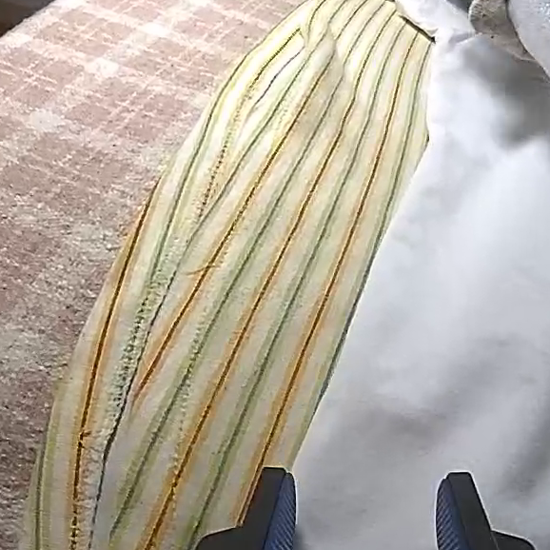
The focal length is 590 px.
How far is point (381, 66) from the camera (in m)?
0.25
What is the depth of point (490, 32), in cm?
21.9
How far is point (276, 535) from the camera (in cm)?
10.2
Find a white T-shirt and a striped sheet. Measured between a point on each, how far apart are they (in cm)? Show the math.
White T-shirt: at (544, 339), depth ≈ 17.9 cm
Striped sheet: at (201, 281), depth ≈ 14.9 cm
Offset across the image ≈ 10.1 cm
Depth offset = 17.9 - 14.9 = 3.0 cm
Straight-line distance = √(offset across the image² + depth offset²) = √(10.1² + 3.0²) = 10.5 cm
